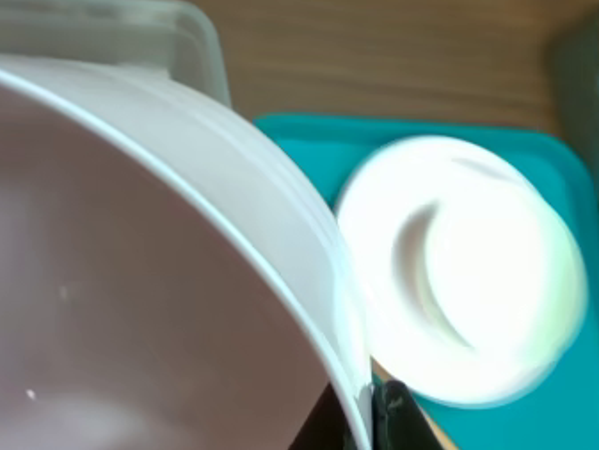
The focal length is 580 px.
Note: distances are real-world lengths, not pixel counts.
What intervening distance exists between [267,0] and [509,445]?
36.1cm

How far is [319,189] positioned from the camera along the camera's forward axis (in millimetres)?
394

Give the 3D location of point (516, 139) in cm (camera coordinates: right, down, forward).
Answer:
(17.5, -6.9, 44.6)

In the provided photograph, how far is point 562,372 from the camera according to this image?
1.338 feet

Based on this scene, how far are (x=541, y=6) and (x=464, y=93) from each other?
15.2 cm

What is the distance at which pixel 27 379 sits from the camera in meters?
0.141

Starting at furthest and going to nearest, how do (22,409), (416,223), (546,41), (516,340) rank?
1. (546,41)
2. (416,223)
3. (516,340)
4. (22,409)

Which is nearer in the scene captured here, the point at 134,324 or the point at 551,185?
the point at 134,324

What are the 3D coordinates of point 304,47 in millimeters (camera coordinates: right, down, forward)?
(5, -133, 430)

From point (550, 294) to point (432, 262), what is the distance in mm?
90

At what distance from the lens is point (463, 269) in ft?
1.181

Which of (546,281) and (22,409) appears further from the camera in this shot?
(546,281)

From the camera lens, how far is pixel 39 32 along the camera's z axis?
0.381m

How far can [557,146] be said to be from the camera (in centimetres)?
45.3

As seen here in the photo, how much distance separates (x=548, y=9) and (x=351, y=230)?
0.326 m

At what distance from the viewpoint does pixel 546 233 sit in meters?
0.385

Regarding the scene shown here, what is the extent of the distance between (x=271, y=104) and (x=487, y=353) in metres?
0.225

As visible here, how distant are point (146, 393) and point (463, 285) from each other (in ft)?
0.844

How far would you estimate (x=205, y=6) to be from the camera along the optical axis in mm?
417

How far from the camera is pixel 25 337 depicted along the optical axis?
0.140 meters

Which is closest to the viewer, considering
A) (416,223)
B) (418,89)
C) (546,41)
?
(416,223)

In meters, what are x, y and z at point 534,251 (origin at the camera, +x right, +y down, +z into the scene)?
(0.160, 0.018, 0.379)

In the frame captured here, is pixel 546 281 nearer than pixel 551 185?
Yes
